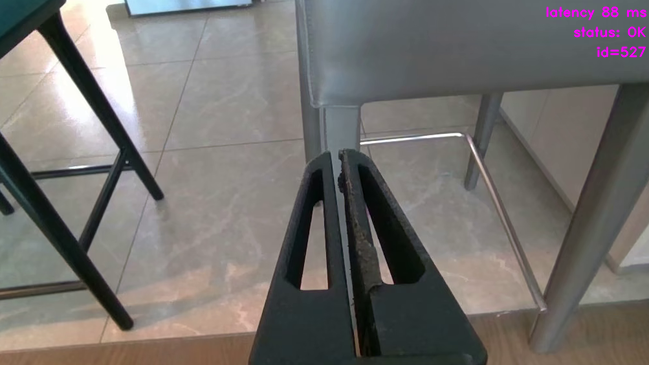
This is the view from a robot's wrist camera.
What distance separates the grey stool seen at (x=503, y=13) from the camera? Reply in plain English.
Around 342 mm.
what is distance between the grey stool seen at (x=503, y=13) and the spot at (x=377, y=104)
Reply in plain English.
~1015 mm
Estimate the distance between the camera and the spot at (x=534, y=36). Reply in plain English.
Around 359 mm.
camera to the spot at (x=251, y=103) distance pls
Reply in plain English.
Looks like 1390 mm.
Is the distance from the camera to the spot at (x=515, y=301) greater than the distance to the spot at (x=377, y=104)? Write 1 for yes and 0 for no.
0
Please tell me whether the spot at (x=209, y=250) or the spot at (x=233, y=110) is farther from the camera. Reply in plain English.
The spot at (x=233, y=110) sits farther back.
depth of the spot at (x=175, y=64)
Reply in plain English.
It's about 1626 mm away.
